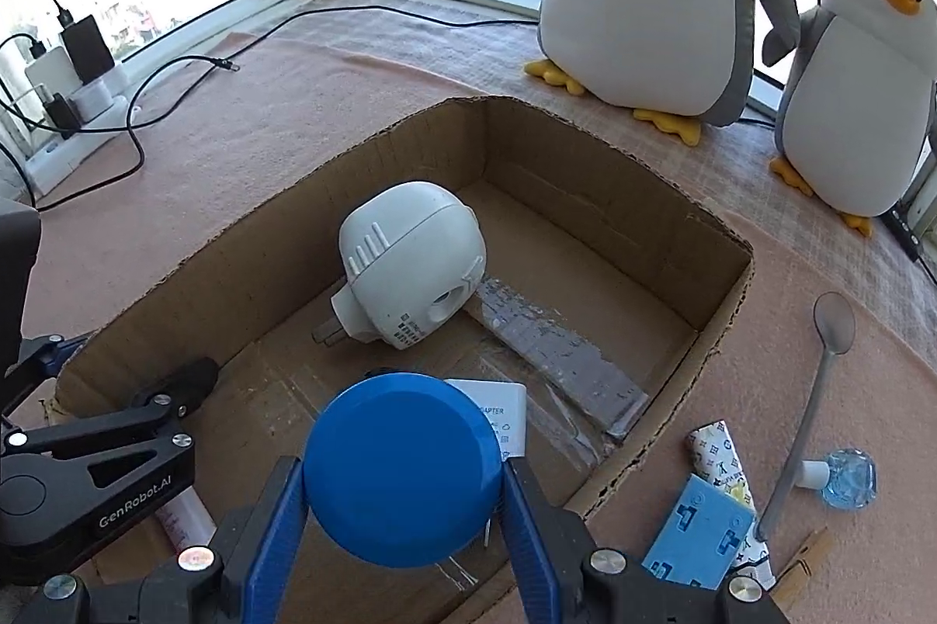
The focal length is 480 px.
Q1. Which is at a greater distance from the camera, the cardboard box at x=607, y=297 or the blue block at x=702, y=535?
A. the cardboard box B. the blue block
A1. A

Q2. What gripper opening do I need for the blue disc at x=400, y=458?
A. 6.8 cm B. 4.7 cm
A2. B

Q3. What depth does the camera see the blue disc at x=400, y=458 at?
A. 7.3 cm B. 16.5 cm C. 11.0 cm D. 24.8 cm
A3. C

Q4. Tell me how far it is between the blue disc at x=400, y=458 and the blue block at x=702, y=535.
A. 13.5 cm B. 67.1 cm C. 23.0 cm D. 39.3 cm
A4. A

